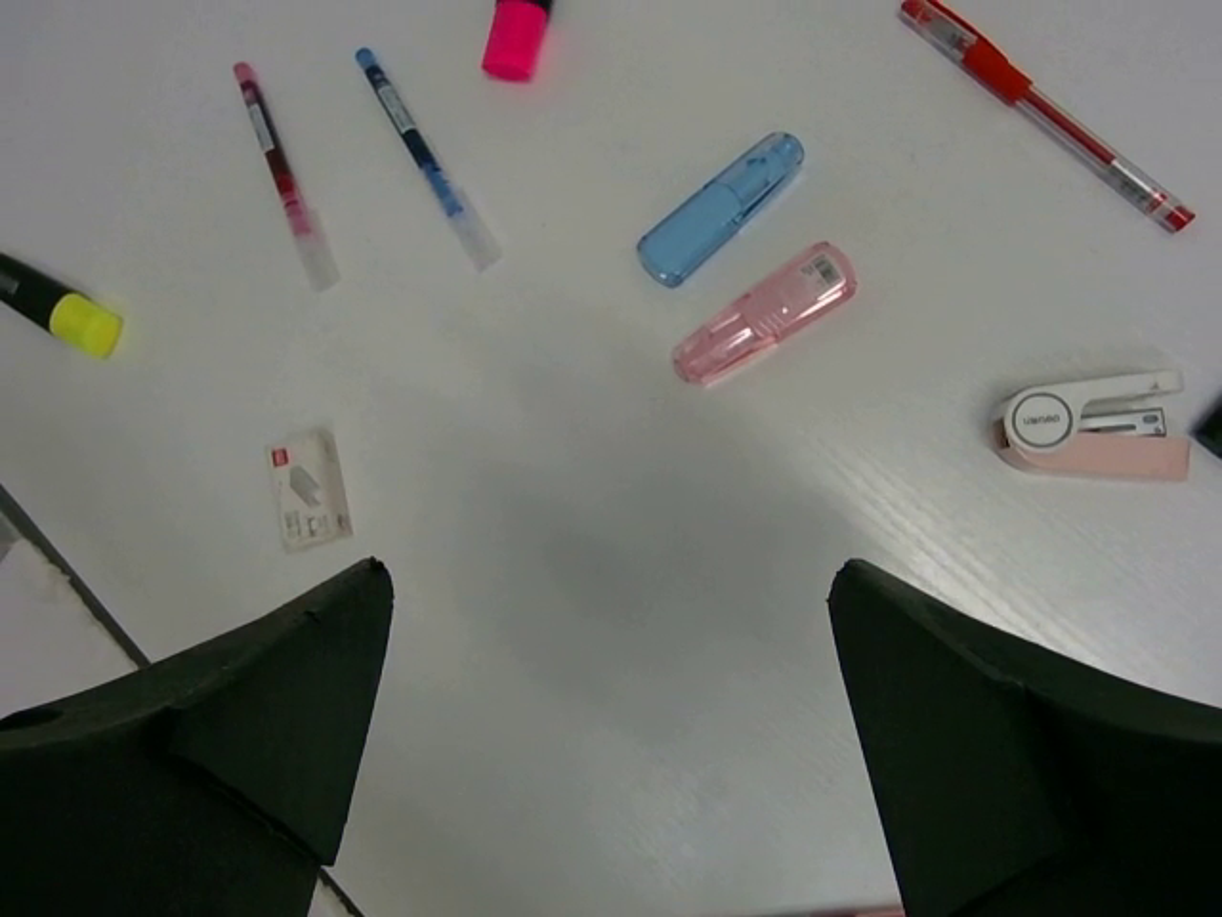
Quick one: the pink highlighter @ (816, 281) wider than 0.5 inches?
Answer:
Yes
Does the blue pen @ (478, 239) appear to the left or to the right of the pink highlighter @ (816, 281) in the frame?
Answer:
left
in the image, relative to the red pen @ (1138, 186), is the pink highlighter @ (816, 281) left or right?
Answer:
left
